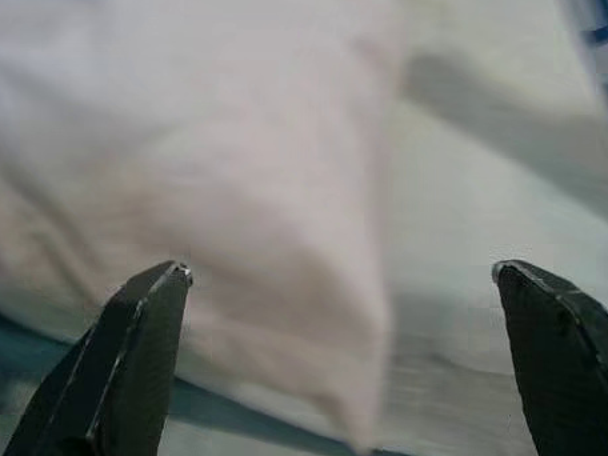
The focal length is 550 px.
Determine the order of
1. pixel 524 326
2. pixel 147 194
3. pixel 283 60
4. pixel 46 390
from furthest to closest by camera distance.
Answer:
pixel 283 60, pixel 147 194, pixel 524 326, pixel 46 390

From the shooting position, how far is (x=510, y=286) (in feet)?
0.351

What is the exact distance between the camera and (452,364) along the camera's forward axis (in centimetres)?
31.1

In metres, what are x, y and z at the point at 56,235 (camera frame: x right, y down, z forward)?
(-0.094, 0.003, 0.207)

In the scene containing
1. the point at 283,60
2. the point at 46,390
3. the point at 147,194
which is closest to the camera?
the point at 46,390

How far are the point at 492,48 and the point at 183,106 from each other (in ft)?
0.790

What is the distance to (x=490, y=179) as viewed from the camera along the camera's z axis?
0.988 ft

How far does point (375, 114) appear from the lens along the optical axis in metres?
0.260

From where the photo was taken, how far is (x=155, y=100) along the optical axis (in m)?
0.191

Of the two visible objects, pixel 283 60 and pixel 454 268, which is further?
pixel 454 268

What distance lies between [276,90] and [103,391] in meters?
0.161

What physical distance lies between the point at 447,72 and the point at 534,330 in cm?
27.9

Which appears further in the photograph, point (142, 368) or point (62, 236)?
point (62, 236)

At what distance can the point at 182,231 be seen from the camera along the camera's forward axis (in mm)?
198

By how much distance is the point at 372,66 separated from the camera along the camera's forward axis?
0.893ft

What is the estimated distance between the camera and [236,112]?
20.0cm

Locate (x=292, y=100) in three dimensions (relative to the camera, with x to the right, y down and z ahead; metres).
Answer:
(-0.004, -0.051, 0.216)

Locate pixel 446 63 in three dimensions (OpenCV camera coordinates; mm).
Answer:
(91, -106, 347)

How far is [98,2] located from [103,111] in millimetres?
43

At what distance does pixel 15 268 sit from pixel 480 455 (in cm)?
34.2

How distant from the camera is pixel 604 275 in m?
0.271

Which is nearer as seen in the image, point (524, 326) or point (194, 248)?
point (524, 326)

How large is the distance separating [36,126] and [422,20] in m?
0.275
